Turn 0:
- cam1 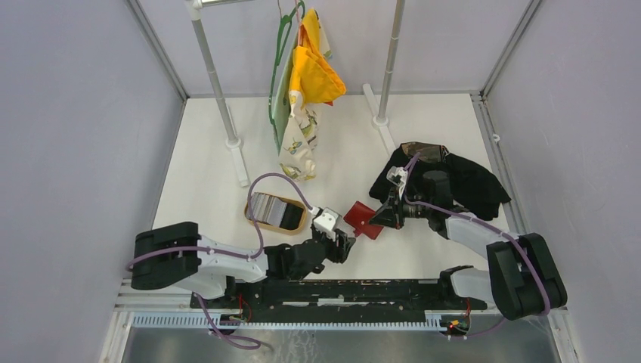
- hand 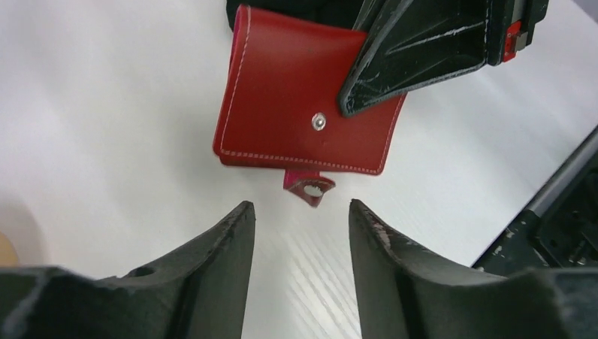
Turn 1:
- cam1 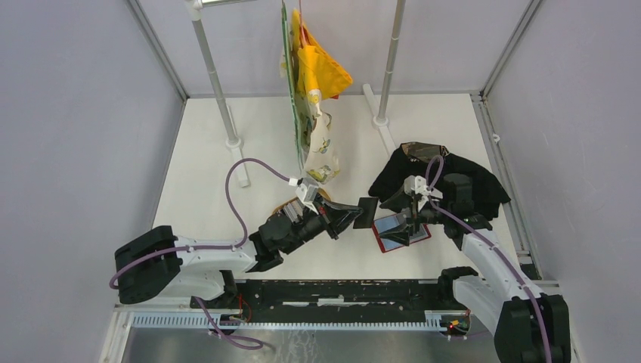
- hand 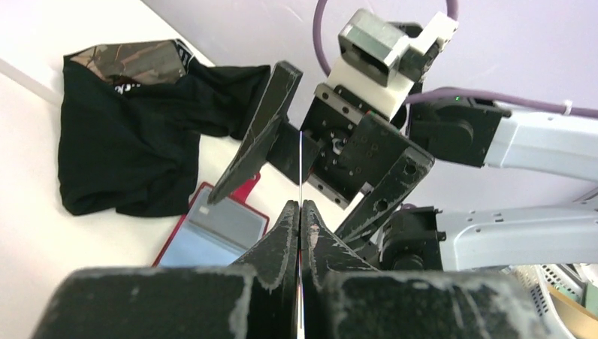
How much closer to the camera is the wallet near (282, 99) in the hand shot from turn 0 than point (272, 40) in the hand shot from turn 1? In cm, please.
52.1 cm
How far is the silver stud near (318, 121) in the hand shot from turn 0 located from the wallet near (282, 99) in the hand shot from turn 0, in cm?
2.4 cm
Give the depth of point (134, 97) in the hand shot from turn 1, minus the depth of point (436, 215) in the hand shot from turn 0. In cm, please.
17.5 cm
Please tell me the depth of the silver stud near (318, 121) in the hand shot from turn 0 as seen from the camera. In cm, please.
17.2 cm
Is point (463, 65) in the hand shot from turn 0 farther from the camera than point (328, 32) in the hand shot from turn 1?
no
